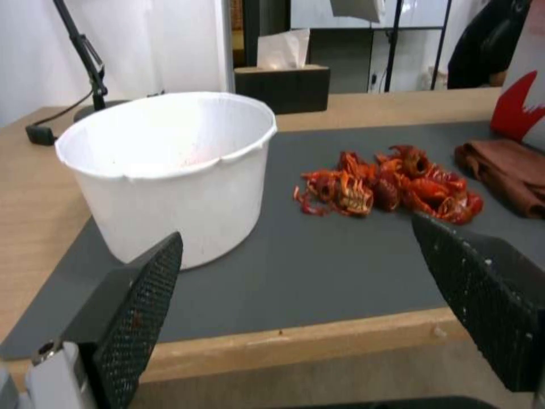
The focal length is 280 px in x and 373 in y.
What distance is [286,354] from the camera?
0.232 meters

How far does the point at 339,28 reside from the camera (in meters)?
2.385

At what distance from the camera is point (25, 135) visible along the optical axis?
609 mm

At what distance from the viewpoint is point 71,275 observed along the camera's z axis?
0.279 m

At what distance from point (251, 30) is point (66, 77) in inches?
22.34

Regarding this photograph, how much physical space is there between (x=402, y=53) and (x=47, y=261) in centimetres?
298.0

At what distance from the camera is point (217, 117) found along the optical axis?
41.6cm

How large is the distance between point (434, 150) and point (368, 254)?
0.319 meters

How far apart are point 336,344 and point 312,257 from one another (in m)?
0.080

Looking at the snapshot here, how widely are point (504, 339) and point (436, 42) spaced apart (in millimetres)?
3156

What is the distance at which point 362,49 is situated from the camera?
2.560 metres

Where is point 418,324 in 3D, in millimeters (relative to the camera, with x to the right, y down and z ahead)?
(127, 76, 240)

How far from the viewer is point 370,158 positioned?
486mm

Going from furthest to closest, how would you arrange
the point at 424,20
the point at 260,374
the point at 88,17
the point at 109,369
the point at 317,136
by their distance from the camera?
the point at 424,20
the point at 88,17
the point at 317,136
the point at 260,374
the point at 109,369

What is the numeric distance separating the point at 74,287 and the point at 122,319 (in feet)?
0.824

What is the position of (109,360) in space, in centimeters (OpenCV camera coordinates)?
(-3.8, 2.7, 6.5)

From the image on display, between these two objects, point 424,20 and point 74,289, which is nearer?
point 74,289

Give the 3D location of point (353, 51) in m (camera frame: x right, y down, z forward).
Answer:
(0.761, -1.084, 2.564)

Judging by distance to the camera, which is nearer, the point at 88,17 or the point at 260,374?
the point at 260,374

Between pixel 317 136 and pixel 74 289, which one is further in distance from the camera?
pixel 317 136

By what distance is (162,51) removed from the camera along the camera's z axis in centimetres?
71.7

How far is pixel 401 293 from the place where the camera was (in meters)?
0.266

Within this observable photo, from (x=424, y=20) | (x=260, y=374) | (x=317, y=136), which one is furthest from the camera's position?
(x=424, y=20)
